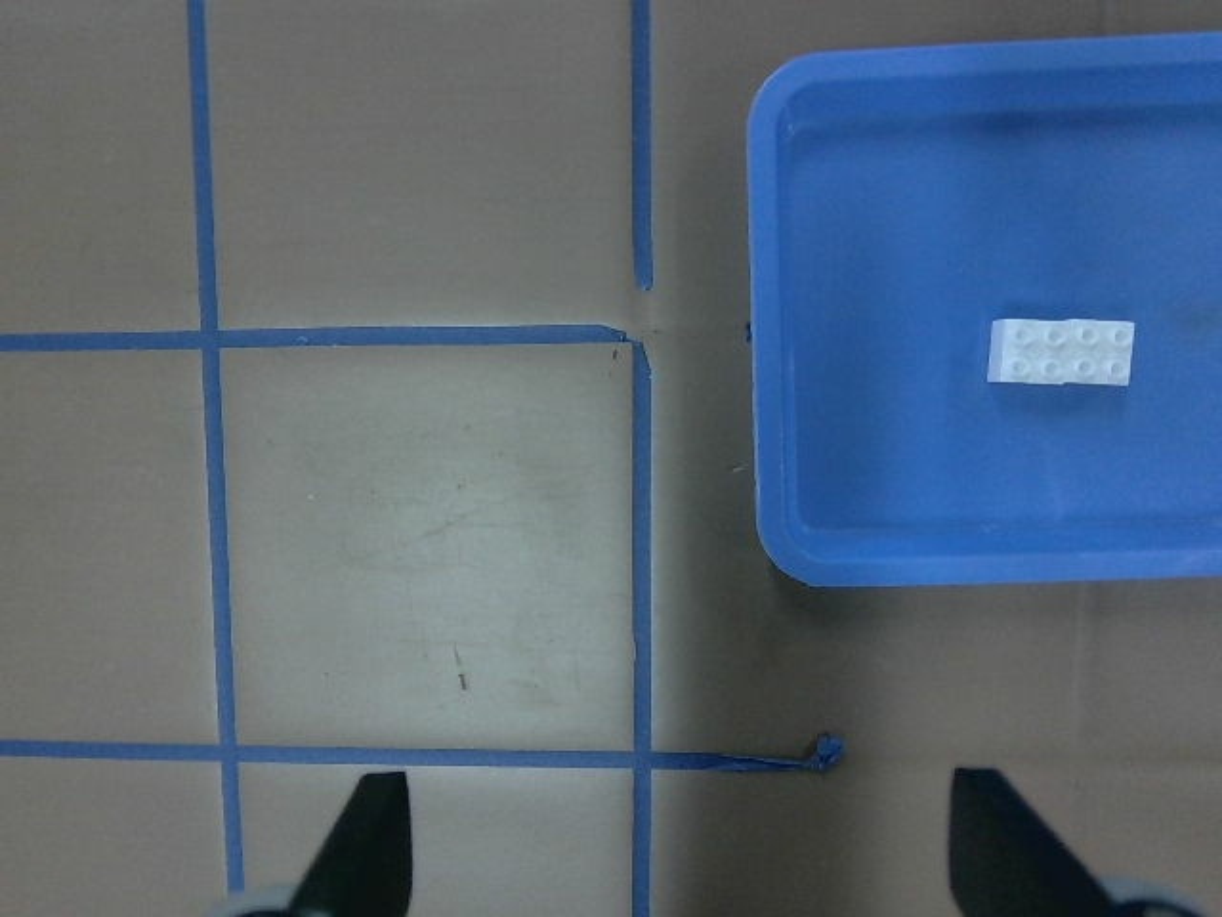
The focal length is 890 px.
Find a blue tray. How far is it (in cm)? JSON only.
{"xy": [944, 191], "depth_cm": 46.0}
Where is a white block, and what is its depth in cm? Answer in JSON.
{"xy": [1083, 352], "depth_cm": 44.9}
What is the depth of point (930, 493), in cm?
47.6
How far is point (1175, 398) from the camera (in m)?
0.463
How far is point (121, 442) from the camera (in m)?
0.501
